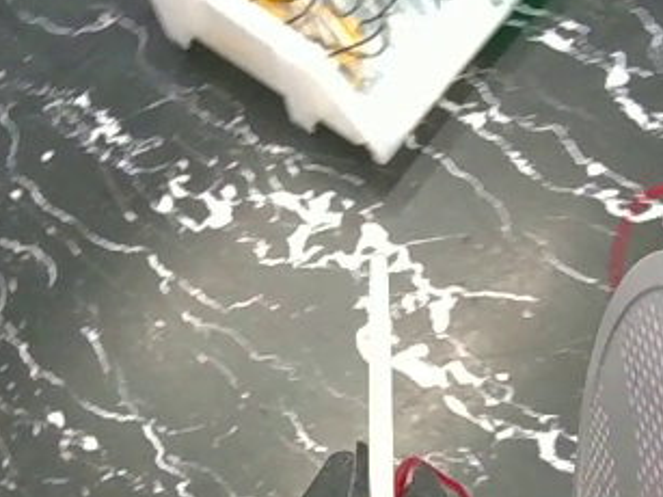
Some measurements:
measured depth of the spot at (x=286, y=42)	44.8 centimetres.
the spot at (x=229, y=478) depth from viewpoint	44.9 centimetres.
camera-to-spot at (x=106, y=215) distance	50.9 centimetres.
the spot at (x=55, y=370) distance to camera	48.0 centimetres.
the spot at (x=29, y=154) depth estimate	52.8 centimetres.
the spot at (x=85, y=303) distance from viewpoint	49.2 centimetres.
